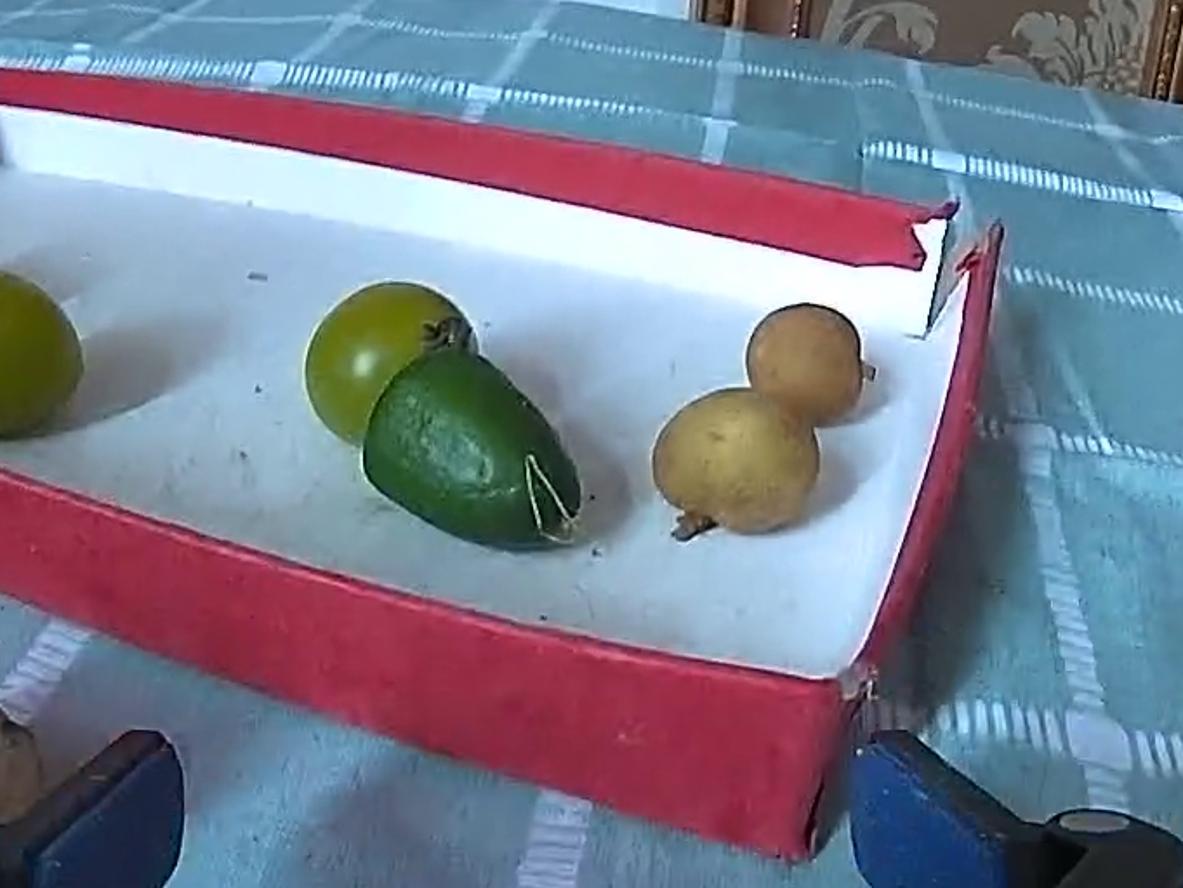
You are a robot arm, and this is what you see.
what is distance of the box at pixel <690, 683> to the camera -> 164 mm
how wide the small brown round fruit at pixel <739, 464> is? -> 31 mm
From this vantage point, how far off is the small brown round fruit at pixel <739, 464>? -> 231 mm
